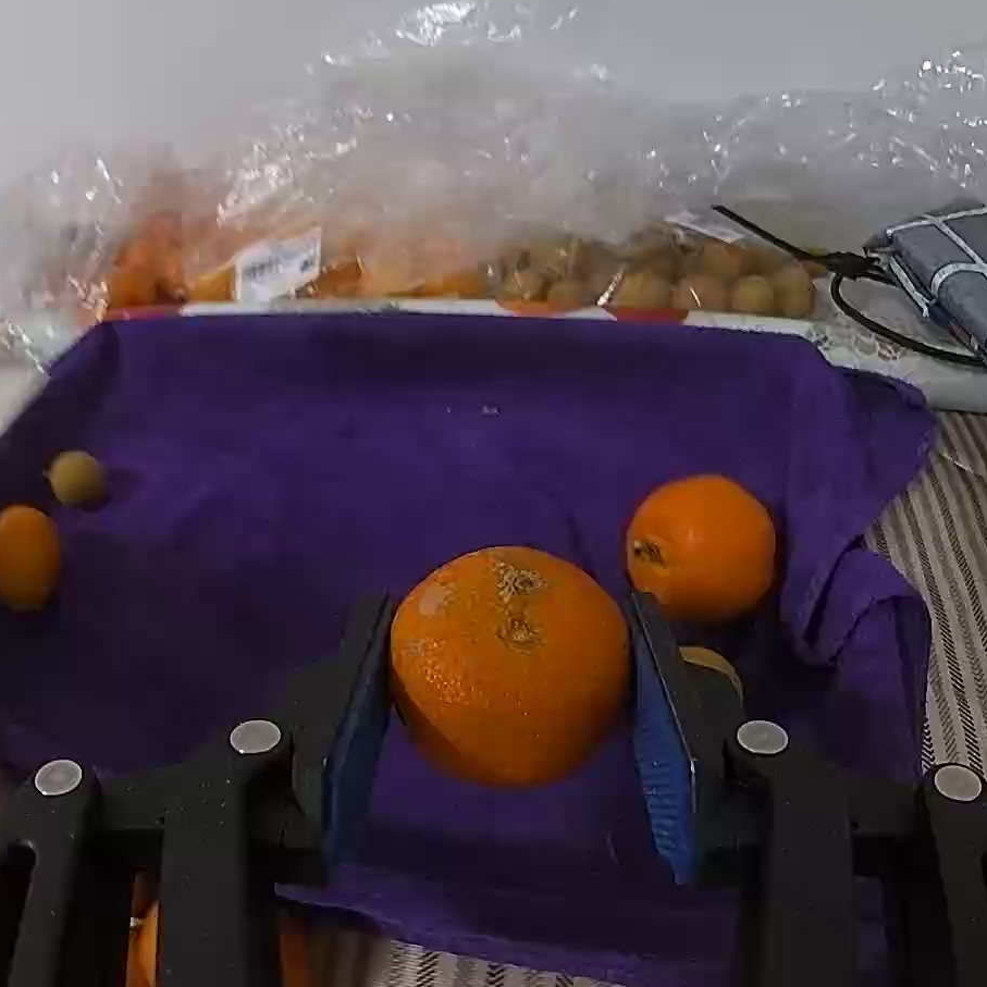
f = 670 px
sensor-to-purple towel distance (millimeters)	252
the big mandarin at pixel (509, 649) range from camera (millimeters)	94
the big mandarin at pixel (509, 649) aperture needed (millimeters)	37
